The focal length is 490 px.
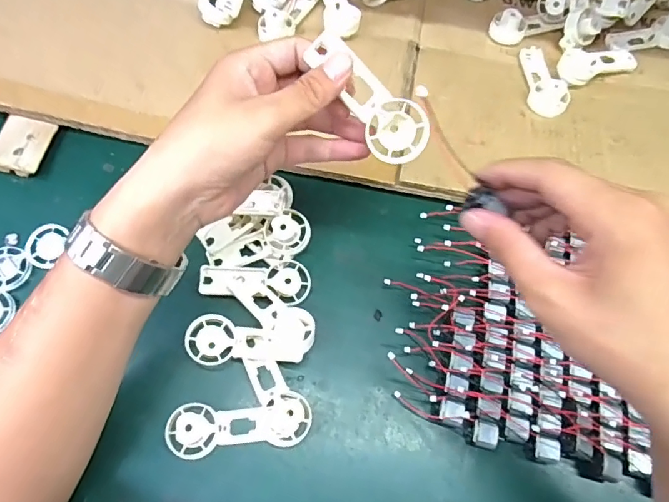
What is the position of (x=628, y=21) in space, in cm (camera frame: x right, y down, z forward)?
(34.1, -26.6, 56.6)

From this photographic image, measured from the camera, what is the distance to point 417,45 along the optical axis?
550 millimetres

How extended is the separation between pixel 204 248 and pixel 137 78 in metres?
0.202

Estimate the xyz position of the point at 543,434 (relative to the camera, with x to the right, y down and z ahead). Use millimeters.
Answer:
(165, 144, 385)

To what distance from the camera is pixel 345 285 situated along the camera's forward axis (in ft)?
1.429

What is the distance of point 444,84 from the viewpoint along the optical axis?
0.526 m

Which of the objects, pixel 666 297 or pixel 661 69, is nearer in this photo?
pixel 666 297

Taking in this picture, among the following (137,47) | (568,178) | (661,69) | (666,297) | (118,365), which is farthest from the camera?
(661,69)

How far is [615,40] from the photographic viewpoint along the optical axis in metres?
0.570

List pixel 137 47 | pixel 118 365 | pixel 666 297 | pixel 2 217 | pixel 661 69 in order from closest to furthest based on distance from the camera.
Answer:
pixel 666 297
pixel 118 365
pixel 2 217
pixel 137 47
pixel 661 69

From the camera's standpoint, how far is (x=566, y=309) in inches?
9.12

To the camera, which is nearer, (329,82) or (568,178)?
(568,178)

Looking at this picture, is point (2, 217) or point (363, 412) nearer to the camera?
point (363, 412)

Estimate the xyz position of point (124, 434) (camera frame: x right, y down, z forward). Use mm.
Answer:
(-164, 143, 381)

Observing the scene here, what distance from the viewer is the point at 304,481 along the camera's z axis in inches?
14.73

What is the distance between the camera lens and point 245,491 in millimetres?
367

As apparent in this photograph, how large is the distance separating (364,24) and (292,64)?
0.946 ft

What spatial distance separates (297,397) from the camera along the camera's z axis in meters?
0.387

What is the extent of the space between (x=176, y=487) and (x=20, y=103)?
1.255 ft

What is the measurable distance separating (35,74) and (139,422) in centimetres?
35.3

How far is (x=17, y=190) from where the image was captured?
0.458 meters

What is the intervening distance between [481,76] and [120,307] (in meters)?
0.440

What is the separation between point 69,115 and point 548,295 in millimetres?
454
